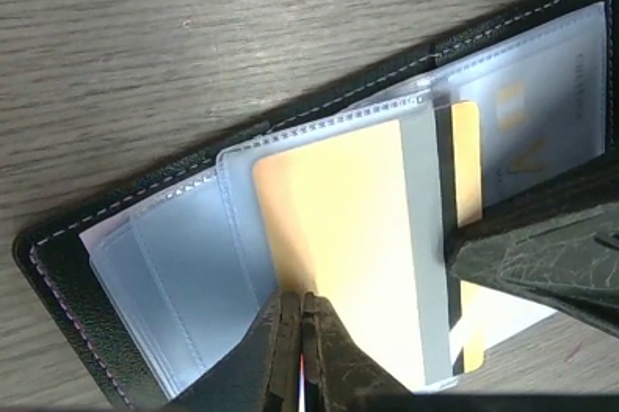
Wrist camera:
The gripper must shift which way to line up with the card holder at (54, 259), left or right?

Left

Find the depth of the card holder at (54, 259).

12.4 cm

